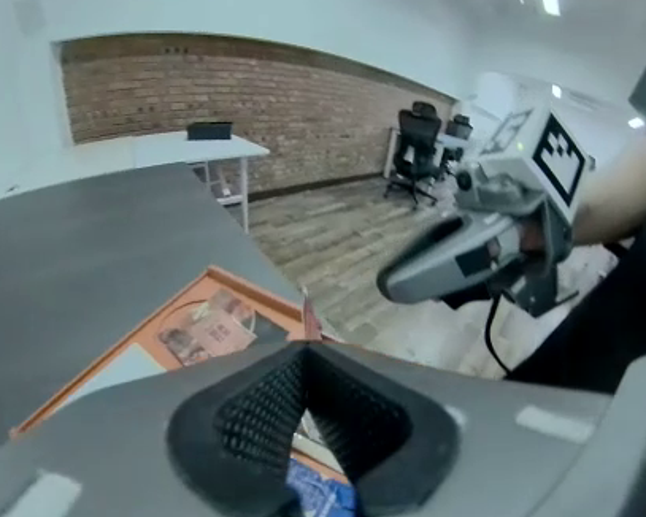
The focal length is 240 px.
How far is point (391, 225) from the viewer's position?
2.000 metres

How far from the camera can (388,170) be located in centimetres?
294.2

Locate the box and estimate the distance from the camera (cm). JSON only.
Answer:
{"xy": [205, 310], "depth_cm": 21.0}

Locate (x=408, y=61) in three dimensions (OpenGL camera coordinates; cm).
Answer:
(99.6, 212.7, -207.2)

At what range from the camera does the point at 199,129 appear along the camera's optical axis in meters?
1.007

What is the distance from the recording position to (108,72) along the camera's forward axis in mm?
809

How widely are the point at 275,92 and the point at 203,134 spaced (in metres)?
0.882

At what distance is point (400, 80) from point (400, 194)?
1.355 meters

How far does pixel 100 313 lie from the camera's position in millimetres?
245

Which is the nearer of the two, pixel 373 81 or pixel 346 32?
pixel 346 32

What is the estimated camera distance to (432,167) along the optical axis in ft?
7.245

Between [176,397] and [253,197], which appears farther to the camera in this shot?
[253,197]

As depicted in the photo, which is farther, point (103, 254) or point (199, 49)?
point (199, 49)

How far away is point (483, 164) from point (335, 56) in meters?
2.154

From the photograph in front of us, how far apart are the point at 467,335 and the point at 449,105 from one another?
3766 mm

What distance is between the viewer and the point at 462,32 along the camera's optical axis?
7.634ft

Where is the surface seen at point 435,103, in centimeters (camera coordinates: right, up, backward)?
(172.0, 223.2, -298.3)

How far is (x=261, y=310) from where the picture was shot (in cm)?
22.5
